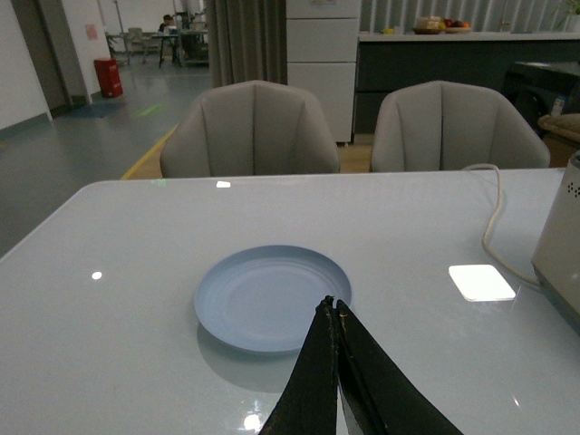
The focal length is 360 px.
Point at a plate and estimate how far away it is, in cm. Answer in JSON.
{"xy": [256, 301], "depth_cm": 46.9}
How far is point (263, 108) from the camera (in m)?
1.003
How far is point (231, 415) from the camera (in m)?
0.341
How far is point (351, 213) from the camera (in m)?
0.685
